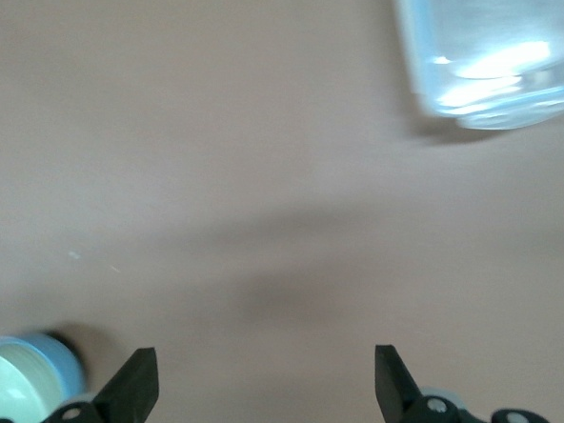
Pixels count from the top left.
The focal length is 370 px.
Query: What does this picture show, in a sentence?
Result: It shows a robot gripper's two black fingers over a mostly bare pale surface, with a clear bluish object and a round blue and pale green object near the edges.
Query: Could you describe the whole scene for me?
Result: A plain, pale beige-grey surface fills most of the view, with soft shadows across it. A clear, bluish, shiny container-like object sits at the top right, and a round blue-rimmed object with a pale green inside is partly visible at the bottom left. Two black gripper fingers reach in from the bottom edge.
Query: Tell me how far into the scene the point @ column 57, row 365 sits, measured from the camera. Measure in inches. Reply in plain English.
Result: The point @ column 57, row 365 lies at roughly 17.0 inches from the camera.
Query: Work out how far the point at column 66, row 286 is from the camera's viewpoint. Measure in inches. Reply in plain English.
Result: The point at column 66, row 286 appears at a camera distance of 18.4 inches.
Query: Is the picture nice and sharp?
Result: No, it looks rather soft and blurry, with bright glare on the clear object.
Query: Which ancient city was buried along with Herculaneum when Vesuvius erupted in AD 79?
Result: Pompeii was buried in that eruption.
